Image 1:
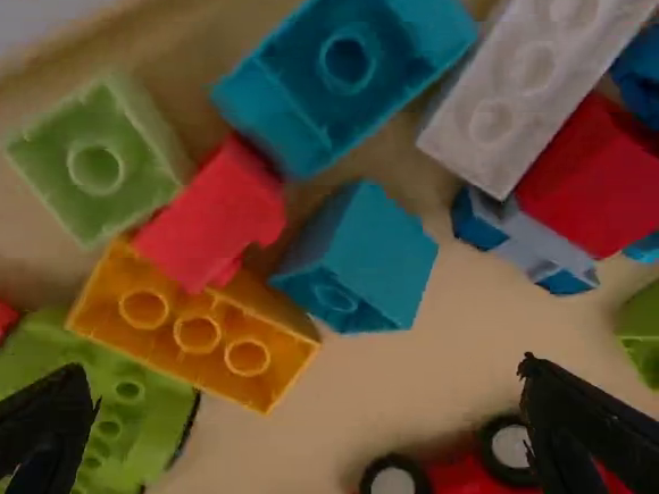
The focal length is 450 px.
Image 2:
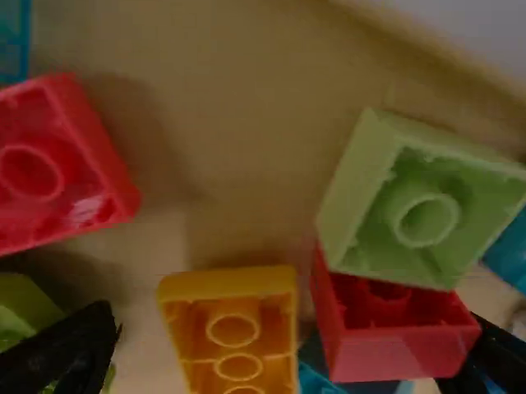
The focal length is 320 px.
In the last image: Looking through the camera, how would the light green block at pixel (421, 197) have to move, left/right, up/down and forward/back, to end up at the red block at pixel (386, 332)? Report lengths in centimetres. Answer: 0.5 to the left, 3.0 down, 0.6 forward
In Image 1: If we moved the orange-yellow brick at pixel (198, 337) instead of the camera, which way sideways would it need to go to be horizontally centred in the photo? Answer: right
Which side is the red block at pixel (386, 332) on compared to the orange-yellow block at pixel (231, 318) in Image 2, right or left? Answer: right
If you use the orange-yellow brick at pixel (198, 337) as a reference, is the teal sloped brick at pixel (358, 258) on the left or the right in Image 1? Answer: right
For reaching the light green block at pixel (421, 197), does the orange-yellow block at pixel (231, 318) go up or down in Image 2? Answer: up
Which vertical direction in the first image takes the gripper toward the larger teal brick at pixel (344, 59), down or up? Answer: up
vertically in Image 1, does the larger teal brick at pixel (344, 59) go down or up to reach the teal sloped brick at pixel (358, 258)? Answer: down
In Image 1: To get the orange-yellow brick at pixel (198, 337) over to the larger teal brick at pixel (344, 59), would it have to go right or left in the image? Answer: right
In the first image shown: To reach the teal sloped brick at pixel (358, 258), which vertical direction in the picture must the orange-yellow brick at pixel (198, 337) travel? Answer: up
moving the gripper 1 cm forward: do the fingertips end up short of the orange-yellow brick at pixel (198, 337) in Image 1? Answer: yes
